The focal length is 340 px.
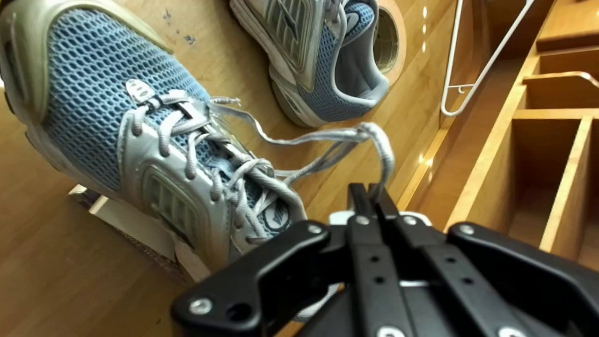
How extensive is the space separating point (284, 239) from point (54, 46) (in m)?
0.15

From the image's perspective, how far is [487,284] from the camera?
0.09 m

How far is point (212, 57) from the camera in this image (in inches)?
13.11

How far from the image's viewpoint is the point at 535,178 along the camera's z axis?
1.629ft

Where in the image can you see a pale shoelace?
[344,135]

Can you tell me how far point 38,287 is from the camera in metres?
0.26

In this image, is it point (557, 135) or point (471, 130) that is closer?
point (557, 135)

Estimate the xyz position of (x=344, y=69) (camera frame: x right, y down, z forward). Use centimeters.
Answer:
(4.7, -11.3, 38.5)

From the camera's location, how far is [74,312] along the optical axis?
27.7cm

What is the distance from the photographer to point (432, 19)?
59.8cm

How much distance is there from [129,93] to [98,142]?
3.1 cm

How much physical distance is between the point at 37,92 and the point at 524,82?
0.55 m

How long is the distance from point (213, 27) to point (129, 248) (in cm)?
21.8

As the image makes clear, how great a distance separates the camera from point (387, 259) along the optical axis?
97mm

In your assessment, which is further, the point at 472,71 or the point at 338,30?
the point at 472,71

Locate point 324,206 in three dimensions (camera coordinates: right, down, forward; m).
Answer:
(0.030, 0.049, 0.461)

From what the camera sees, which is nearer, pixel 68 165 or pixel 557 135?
pixel 68 165

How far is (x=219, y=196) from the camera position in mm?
181
